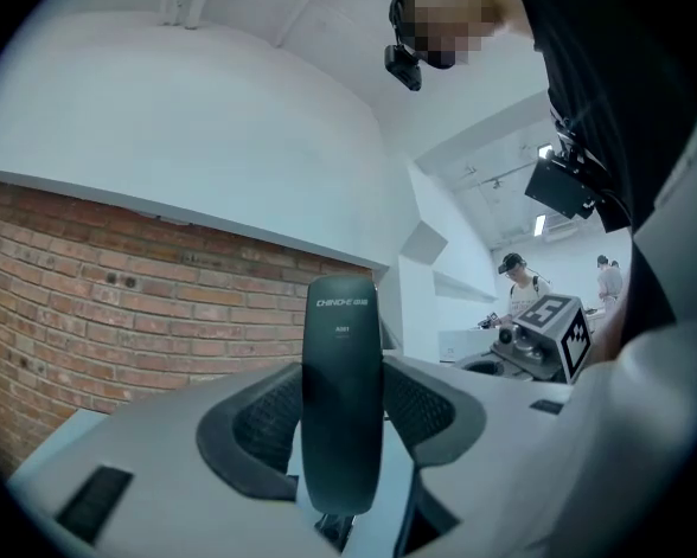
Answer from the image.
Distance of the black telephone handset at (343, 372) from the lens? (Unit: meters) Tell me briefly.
Depth: 0.096 meters.

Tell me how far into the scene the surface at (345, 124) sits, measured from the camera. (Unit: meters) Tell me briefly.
0.951 meters.

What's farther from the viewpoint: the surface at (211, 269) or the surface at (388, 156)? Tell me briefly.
The surface at (388, 156).

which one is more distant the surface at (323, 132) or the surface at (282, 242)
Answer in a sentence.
The farther one is the surface at (323, 132).

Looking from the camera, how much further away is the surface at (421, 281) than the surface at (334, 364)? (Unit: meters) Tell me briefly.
0.935 meters farther.

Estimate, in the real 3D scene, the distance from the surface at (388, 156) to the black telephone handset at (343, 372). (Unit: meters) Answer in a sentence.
I'd say 1.393 meters.

